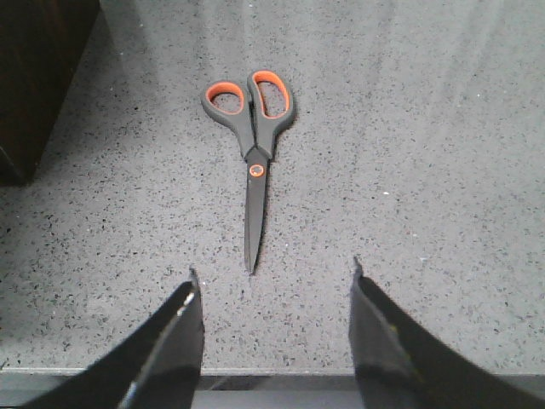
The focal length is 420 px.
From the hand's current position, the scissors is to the left.
